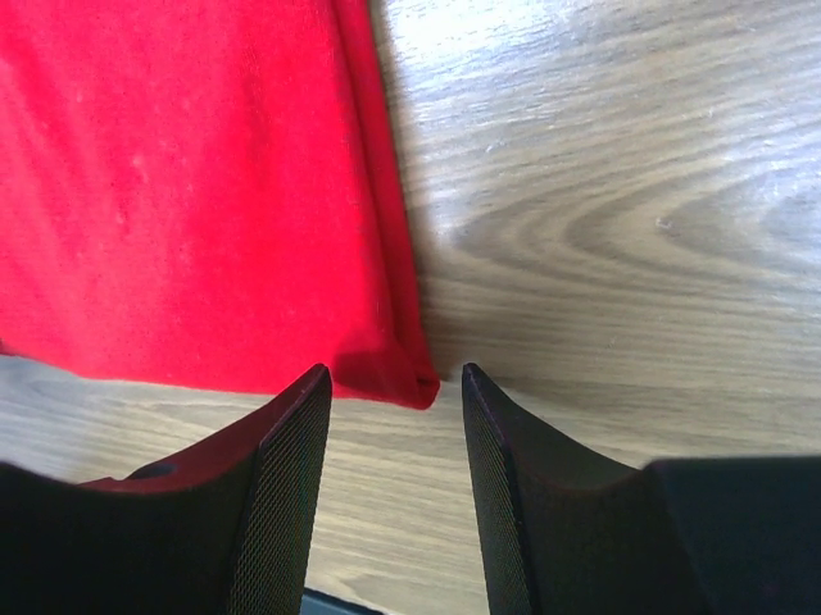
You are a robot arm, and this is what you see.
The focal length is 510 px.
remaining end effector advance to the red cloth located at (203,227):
0.047 metres.
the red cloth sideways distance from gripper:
Left: 0.063 metres.
